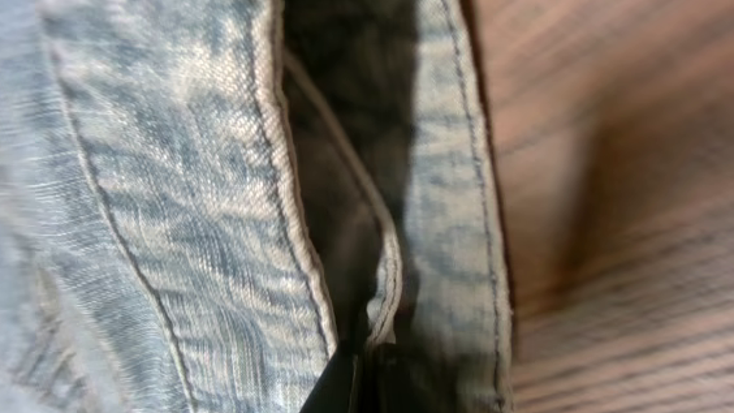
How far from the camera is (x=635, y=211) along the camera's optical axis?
87 millimetres

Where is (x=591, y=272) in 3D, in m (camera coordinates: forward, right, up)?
(0.094, 0.051, -0.015)

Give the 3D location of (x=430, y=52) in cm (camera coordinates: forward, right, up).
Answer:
(9.0, 1.3, 3.3)

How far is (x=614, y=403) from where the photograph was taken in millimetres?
98

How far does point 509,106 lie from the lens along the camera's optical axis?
9.4 centimetres

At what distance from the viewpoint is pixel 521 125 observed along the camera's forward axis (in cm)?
9.4

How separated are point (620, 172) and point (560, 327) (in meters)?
0.039

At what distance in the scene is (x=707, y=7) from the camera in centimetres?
7.5

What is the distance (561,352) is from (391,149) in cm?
6.5

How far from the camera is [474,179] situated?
0.093m

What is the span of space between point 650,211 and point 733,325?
0.092ft

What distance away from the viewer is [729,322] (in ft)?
0.276

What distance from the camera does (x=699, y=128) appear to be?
0.260 ft

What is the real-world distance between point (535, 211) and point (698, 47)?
0.140 ft

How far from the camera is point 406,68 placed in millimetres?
93

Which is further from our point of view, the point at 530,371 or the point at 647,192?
the point at 530,371

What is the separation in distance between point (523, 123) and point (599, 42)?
0.82 inches

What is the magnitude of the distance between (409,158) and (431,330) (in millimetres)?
42

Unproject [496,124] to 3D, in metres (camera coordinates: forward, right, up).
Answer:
(0.097, 0.030, 0.019)
